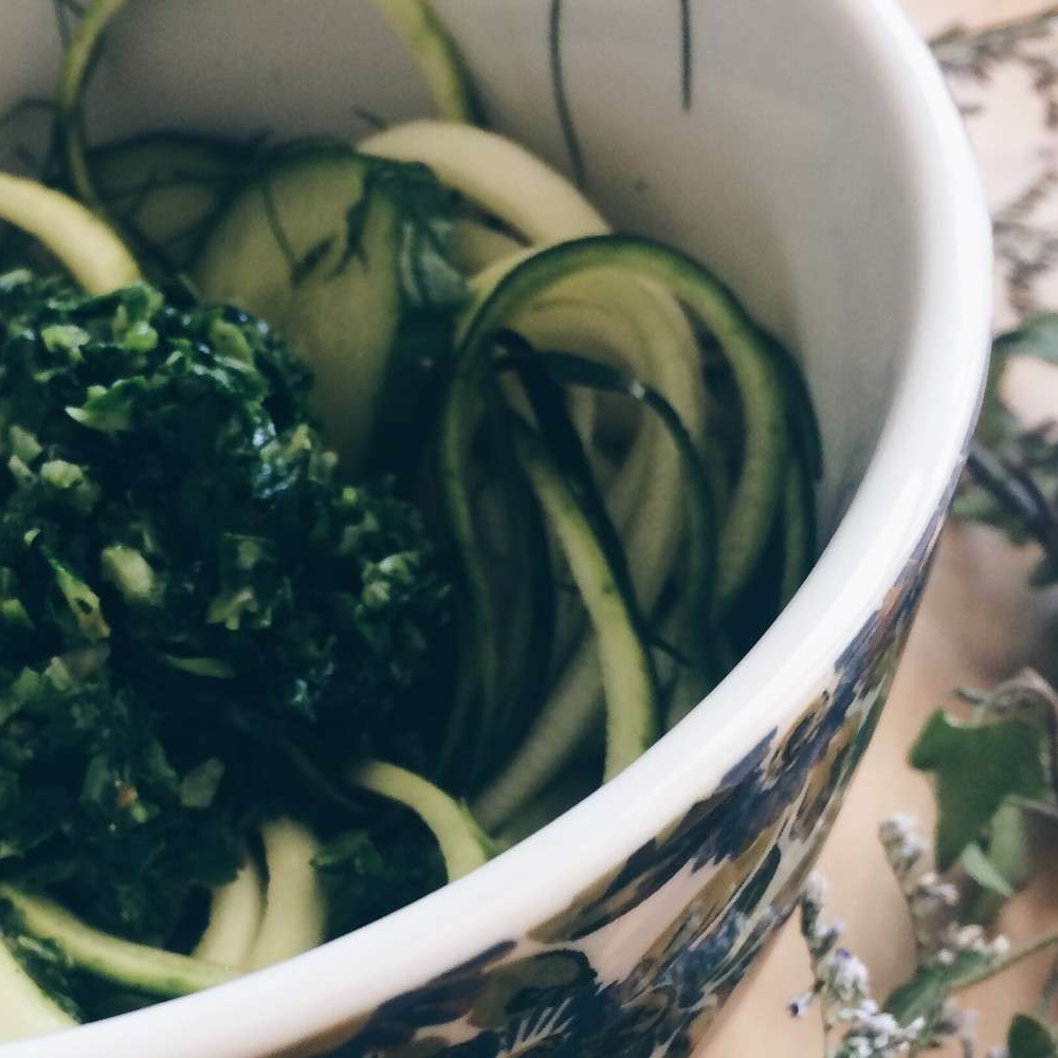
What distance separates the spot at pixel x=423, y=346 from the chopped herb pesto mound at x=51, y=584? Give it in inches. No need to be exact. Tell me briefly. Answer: ~2 inches
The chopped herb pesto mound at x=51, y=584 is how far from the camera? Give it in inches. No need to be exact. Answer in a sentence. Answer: It's 8 inches away.
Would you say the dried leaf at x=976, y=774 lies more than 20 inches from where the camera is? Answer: No.
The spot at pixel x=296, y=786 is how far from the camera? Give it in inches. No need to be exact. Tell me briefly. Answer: 9 inches, roughly.
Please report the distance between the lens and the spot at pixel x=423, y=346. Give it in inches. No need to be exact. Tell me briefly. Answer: Roughly 10 inches from the viewpoint.
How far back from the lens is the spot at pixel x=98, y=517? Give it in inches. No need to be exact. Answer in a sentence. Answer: I'd estimate 9 inches.
